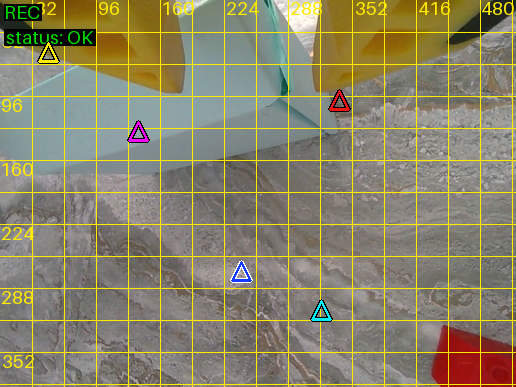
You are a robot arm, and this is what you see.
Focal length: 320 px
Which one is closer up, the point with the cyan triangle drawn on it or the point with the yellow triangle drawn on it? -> The point with the yellow triangle drawn on it
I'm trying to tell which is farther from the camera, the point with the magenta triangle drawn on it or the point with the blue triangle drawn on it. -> The point with the blue triangle drawn on it
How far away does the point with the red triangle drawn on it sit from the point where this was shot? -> 8.2 inches
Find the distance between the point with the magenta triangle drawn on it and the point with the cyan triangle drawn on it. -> 6.5 inches
